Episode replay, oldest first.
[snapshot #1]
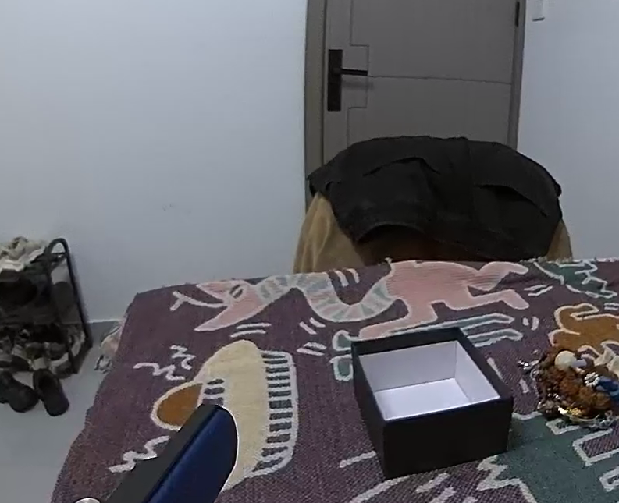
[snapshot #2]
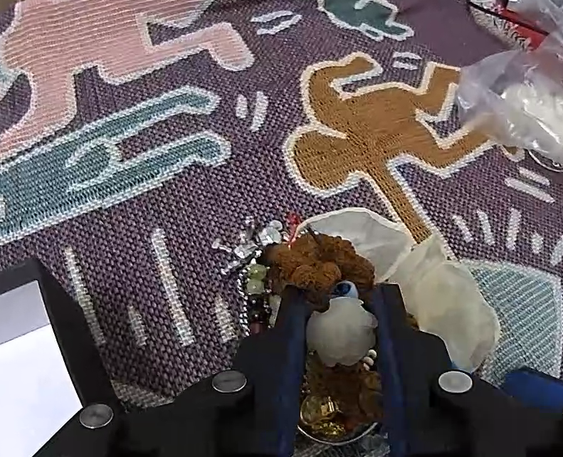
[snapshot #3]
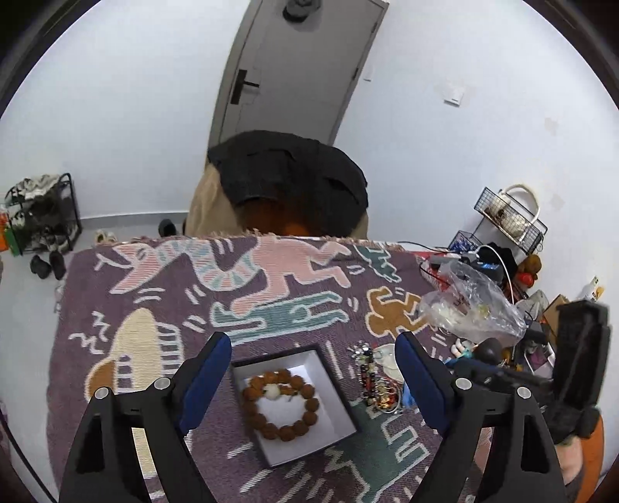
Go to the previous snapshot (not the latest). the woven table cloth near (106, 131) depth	25.0 cm.
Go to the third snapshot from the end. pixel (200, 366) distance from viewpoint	50.2 cm.
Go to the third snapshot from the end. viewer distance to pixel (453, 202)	86.5 cm.
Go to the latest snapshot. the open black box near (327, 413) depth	23.8 cm.
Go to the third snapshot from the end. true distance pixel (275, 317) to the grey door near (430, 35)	151.9 cm.
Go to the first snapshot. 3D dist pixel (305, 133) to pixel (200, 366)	142.1 cm.
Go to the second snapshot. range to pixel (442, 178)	26.3 cm.
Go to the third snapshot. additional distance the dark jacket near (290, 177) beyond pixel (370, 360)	26.5 cm.
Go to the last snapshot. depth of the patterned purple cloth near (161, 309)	28.9 cm.
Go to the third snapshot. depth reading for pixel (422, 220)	103.7 cm.
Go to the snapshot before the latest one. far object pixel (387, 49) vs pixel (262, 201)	Pixel (387, 49).
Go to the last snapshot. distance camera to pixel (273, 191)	55.6 cm.
